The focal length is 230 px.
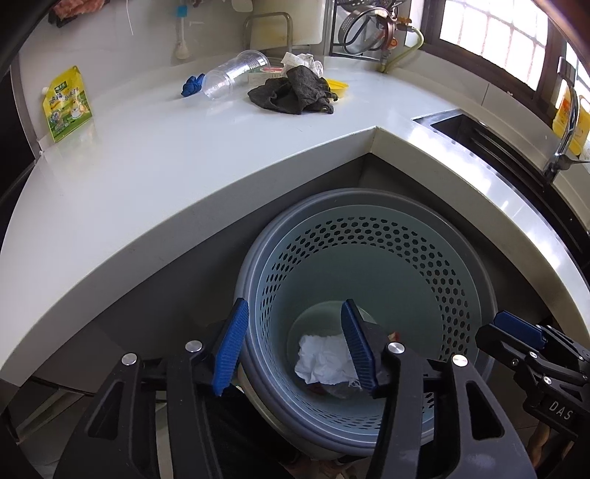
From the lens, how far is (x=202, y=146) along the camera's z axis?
172mm

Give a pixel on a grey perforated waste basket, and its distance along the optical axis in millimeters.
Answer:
[457,284], 224 millimeters

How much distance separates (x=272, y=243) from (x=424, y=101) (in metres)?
0.478

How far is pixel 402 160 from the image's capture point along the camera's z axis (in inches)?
8.74

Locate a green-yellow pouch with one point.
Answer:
(66, 105)

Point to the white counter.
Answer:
(148,166)

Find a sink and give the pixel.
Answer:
(490, 144)

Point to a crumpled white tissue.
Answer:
[325, 359]

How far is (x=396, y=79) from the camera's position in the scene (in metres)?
0.523

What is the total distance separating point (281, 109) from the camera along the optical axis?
21.9 cm

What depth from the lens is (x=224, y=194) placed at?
0.144 m

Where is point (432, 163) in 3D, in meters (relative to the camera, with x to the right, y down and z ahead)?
(0.145, -0.089, 0.195)

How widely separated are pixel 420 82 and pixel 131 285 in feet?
2.894

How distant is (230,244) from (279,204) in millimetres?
59

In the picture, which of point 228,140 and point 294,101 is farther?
point 294,101

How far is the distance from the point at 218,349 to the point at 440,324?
0.291 m

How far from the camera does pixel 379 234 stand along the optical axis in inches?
11.32

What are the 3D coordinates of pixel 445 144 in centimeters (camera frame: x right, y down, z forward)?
(19.2, -13.0, 22.0)

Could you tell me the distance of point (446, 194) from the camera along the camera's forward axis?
201 mm

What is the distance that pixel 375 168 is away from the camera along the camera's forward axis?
270 millimetres

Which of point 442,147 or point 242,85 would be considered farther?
point 242,85

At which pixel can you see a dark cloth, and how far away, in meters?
[291,94], 0.227 meters

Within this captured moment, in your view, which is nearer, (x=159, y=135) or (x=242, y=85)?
(x=159, y=135)
